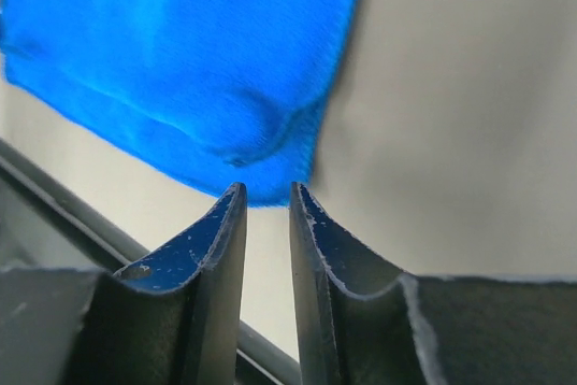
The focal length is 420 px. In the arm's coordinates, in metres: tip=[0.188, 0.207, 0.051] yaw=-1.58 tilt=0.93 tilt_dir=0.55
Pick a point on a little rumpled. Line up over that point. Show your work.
Little rumpled: pixel (257, 126)
Going straight down, the gripper lands at: (323, 171)
Gap right in the picture ≈ -0.022 m
Gap up in the picture ≈ 0.019 m
Picture right, in the arm's axes = (cos(yaw), sin(yaw)) = (cos(-1.58), sin(-1.58)) = (-0.009, -1.000)
Picture up, in the arm's axes = (-sin(yaw), cos(yaw)) = (1.000, -0.009)
Move = gap right × picture right + gap up × picture up = -0.022 × (-0.009, -1.000) + 0.019 × (1.000, -0.009) = (0.019, 0.022) m
Goal = tip + move = (0.188, 0.207) + (0.019, 0.022) = (0.207, 0.229) m
Distance to move = √(0.019² + 0.022²) = 0.029 m
Lined up before moving (within 0.02 m)? 0.029 ≥ 0.02, so no
